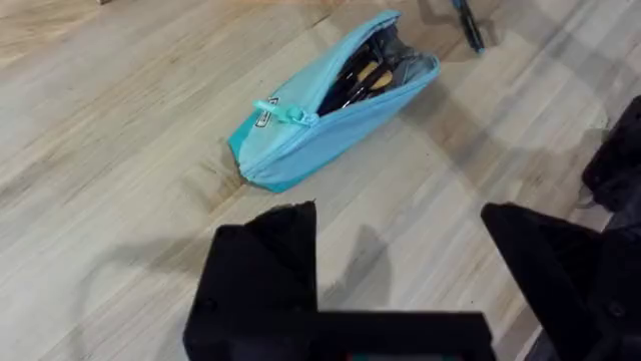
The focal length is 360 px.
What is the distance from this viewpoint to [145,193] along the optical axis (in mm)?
347

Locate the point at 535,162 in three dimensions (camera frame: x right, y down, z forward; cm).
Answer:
(28.7, -2.8, 48.0)

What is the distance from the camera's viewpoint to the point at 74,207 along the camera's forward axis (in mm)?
328

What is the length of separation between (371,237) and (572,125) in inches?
13.75

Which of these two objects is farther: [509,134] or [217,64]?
[509,134]

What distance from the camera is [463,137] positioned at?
459 millimetres

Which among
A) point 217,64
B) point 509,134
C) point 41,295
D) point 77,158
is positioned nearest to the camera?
point 41,295

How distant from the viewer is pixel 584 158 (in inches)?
19.88

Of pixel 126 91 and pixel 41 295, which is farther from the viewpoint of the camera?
pixel 126 91

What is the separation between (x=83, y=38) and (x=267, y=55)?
7.21 inches

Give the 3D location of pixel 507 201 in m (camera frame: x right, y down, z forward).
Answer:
(0.237, 0.021, 0.455)

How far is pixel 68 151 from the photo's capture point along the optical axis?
1.105 ft

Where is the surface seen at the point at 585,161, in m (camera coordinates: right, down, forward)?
(0.371, -0.031, 0.505)

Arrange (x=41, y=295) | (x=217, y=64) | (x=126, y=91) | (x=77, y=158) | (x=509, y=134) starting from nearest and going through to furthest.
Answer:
(x=41, y=295), (x=77, y=158), (x=126, y=91), (x=217, y=64), (x=509, y=134)

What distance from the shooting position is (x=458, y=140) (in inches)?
17.92

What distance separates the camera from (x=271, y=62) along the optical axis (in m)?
0.411

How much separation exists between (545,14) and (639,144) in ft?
0.746

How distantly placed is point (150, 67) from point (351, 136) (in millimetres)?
217

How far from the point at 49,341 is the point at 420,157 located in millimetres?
403

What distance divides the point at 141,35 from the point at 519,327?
1.725ft

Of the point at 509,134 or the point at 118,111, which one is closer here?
the point at 118,111

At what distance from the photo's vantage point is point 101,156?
1.126 feet

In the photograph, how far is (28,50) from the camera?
0.346m
